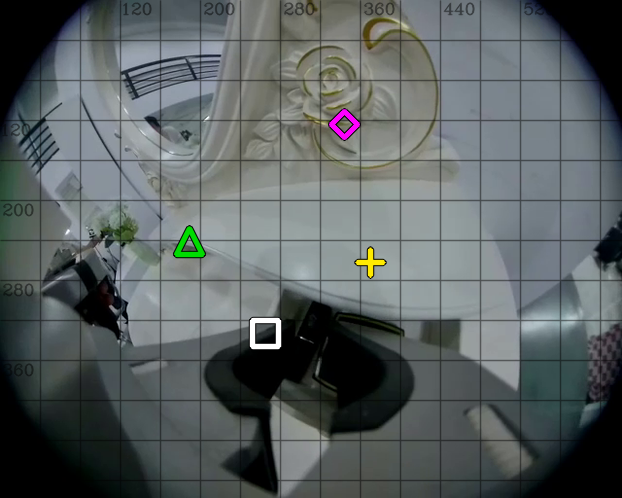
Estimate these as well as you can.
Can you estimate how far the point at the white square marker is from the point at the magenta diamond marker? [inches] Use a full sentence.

distance from the point at the magenta diamond marker to the point at the white square marker is roughly 6.9 in

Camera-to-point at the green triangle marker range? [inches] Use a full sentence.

The distance between the lens and the point at the green triangle marker is 7.7 in.

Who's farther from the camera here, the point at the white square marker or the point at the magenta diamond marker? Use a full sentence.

Looking at the point at the white square marker and the point at the magenta diamond marker, the one further back is the point at the magenta diamond marker.

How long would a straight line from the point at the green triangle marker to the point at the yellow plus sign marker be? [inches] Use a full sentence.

In the real scene, the point at the green triangle marker and the point at the yellow plus sign marker are separated by 10.2 in, point to point.

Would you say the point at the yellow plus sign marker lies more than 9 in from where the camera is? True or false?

False.

